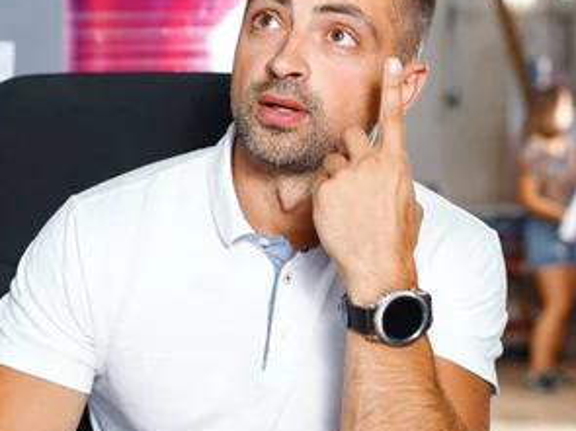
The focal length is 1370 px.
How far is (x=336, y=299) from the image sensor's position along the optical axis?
4.87ft

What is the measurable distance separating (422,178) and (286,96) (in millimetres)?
8572

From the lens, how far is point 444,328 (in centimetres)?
144

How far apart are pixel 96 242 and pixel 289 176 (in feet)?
0.74

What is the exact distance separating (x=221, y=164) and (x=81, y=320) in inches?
9.6

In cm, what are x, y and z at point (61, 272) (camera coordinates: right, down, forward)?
(-24, 6, 144)

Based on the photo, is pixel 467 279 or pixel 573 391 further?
pixel 573 391

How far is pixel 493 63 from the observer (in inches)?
391

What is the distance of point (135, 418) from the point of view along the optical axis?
1449 mm

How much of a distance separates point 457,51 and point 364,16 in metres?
8.50

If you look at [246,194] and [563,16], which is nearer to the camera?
[246,194]

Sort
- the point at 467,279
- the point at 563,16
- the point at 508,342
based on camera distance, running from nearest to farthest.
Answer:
the point at 467,279
the point at 508,342
the point at 563,16

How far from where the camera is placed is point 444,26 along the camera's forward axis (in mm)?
9827

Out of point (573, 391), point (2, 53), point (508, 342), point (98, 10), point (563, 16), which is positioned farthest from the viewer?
point (563, 16)

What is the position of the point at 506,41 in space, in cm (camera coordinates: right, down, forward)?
(150, -119, 958)

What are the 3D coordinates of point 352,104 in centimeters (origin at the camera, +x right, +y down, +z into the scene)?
(7, -12, 152)

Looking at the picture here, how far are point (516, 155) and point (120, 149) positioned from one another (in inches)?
332

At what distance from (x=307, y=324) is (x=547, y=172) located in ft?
20.1

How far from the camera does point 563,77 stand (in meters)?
9.82

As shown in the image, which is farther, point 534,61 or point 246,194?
point 534,61

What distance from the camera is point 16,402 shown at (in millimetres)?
1353

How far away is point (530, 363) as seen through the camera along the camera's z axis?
8231 millimetres

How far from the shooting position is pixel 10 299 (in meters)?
1.45
